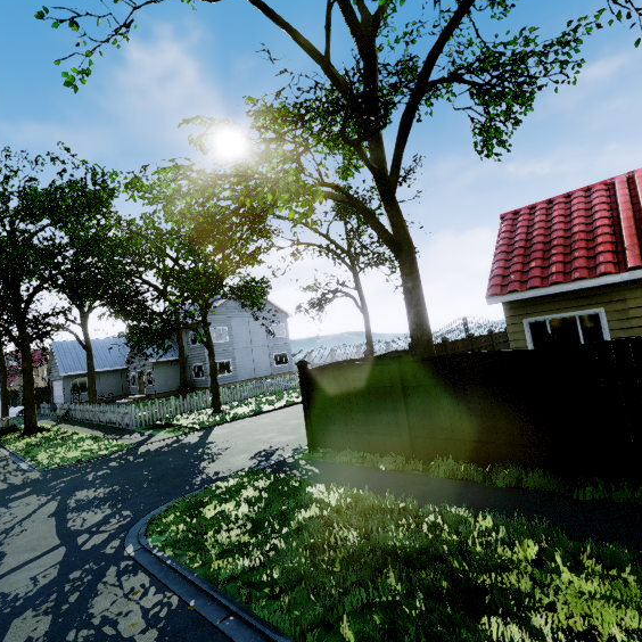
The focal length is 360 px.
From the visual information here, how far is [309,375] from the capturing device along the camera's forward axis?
9.57 meters

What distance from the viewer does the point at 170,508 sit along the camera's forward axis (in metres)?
7.04

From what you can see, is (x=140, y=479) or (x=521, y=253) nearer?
(x=140, y=479)

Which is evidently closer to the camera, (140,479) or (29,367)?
(140,479)

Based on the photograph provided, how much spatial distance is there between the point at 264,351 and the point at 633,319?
1190 inches

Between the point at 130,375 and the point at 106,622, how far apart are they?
35810 mm

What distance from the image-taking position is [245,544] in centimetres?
519

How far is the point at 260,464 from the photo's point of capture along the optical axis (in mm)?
9118

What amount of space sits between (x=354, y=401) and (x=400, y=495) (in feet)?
8.83

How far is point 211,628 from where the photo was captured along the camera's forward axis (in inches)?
148

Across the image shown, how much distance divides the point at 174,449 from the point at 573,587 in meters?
11.5

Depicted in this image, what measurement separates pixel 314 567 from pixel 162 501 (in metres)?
4.46

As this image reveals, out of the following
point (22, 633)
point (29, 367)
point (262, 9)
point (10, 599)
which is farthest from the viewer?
point (29, 367)

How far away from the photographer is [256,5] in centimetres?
1033

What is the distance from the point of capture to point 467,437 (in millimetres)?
6793

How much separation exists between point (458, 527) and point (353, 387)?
403 cm

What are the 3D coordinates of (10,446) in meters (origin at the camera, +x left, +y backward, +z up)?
(14.39, -16.74, -5.85)

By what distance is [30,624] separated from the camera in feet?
13.7

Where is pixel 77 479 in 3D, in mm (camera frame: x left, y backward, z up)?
(6680, -9958, -4368)

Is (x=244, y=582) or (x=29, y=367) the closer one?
(x=244, y=582)

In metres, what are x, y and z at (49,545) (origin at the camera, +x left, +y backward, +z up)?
(4.57, -6.11, -3.79)

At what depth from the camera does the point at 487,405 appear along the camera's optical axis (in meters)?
6.54

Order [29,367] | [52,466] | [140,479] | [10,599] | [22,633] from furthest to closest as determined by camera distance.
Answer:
[29,367], [52,466], [140,479], [10,599], [22,633]
